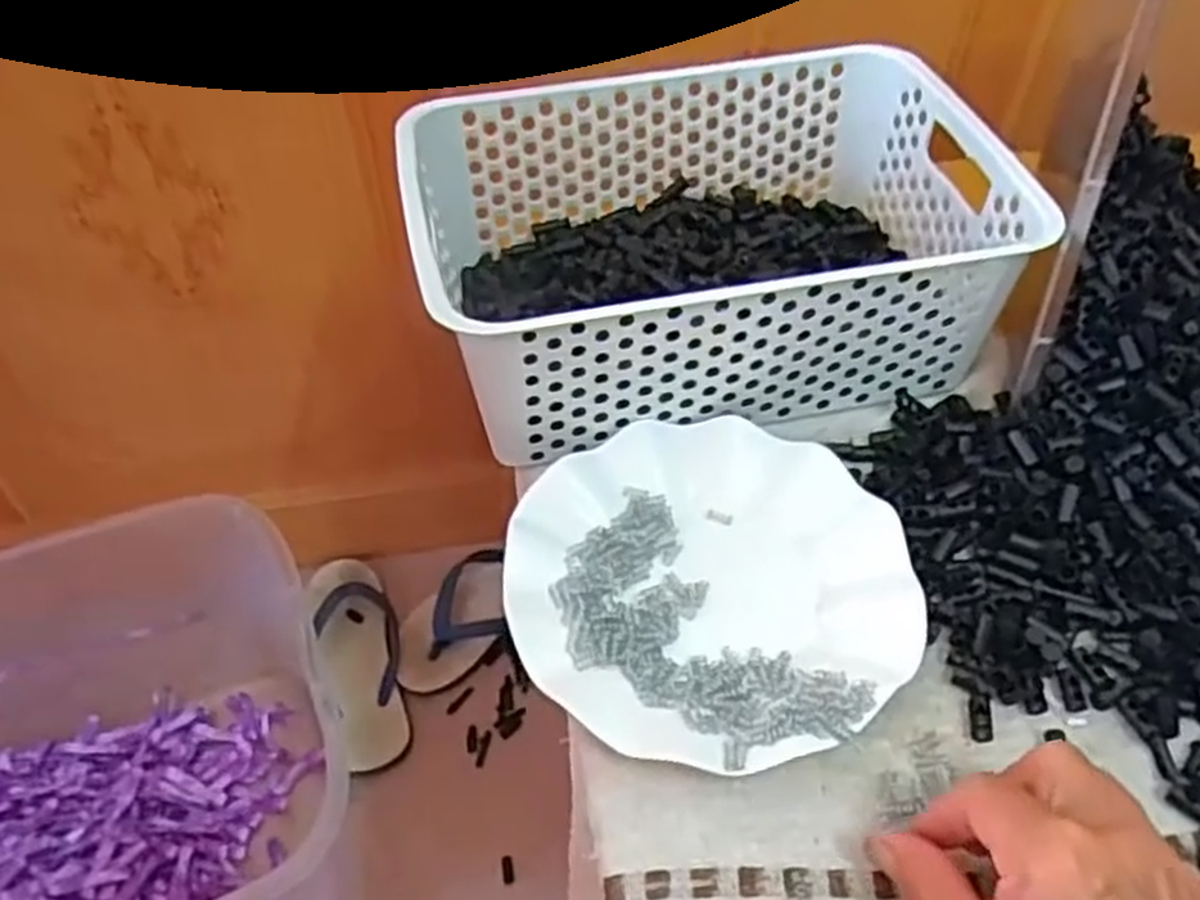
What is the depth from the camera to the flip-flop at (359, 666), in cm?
97.9
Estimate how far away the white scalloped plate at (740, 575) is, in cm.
45.7
